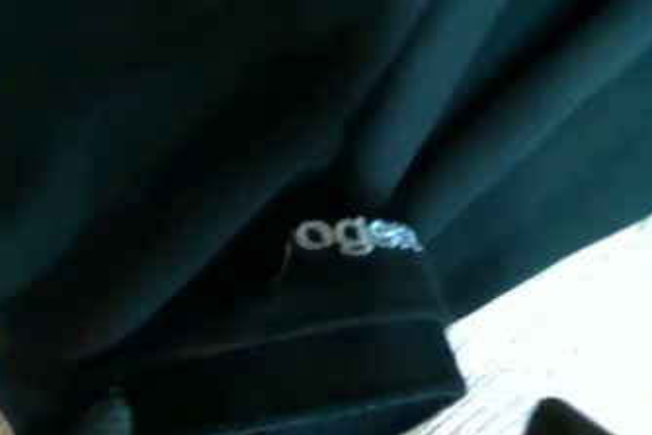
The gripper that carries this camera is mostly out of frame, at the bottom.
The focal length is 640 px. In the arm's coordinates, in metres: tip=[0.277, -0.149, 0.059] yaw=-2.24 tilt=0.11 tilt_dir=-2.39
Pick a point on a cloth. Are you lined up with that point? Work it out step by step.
Cloth: at (352, 38)
Where the gripper would land: (313, 341)
Offset right in the image ≈ 0.009 m
Offset up in the image ≈ 0.049 m
Image right, in the arm's axes = (cos(yaw), sin(yaw)) = (cos(-2.24), sin(-2.24)) = (-0.620, -0.784)
Image up, in the arm's axes = (-sin(yaw), cos(yaw)) = (0.784, -0.620)
Move = offset right × image right + offset up × image up = 0.009 × (-0.620, -0.784) + 0.049 × (0.784, -0.620) = (0.033, -0.037) m
Target = tip + move = (0.277, -0.149) + (0.033, -0.037) = (0.310, -0.186) m
Length of the move = √(0.033² + (-0.037)²) = 0.050 m
Lined up (within 0.02 m)? 0.050 ≥ 0.02, so no
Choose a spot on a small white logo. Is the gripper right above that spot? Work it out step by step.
Small white logo: at (356, 235)
Where the gripper would land: (313, 341)
Offset right in the image ≈ 0.010 m
Offset up in the image ≈ 0.012 m
Image right, in the arm's axes = (cos(yaw), sin(yaw)) = (cos(-2.24), sin(-2.24)) = (-0.620, -0.784)
Image up, in the arm's axes = (-sin(yaw), cos(yaw)) = (0.784, -0.620)
Move = offset right × image right + offset up × image up = 0.010 × (-0.620, -0.784) + 0.012 × (0.784, -0.620) = (0.003, -0.015) m
Target = tip + move = (0.277, -0.149) + (0.003, -0.015) = (0.280, -0.164) m
Length of the move = √(0.003² + (-0.015)²) = 0.015 m
Lined up (within 0.02 m)? 0.015 < 0.02, so yes
